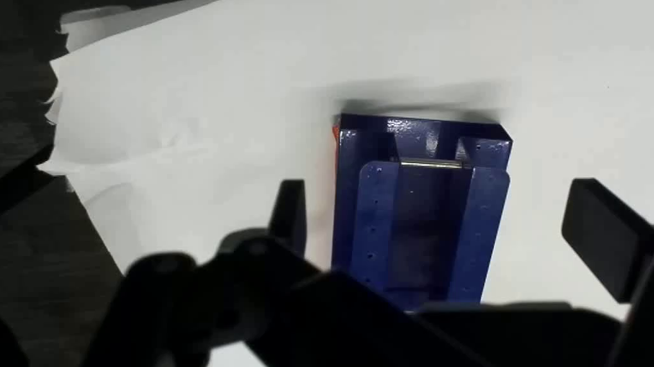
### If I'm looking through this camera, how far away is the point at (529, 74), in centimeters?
About 34.1cm.

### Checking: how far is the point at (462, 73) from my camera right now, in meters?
Around 0.342m.

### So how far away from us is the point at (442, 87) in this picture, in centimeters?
34.1cm.

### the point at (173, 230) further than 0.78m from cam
No.

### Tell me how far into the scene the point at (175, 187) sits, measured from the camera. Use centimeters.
It's 39.5cm away.

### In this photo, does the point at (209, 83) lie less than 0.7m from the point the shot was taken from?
Yes.

